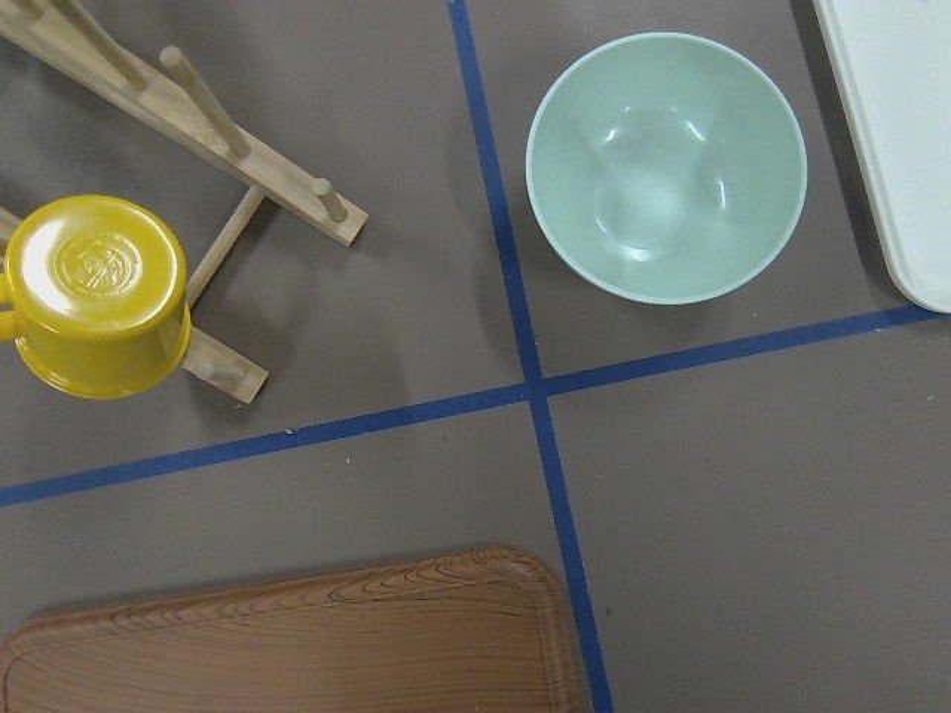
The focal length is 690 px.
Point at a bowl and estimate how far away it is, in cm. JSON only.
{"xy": [667, 167], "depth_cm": 37.2}
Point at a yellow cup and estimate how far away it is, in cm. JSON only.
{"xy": [94, 294], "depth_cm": 27.6}
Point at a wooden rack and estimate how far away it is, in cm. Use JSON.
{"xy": [251, 149], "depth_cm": 35.6}
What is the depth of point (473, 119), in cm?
39.3
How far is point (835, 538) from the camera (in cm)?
37.1
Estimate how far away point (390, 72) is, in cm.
39.6
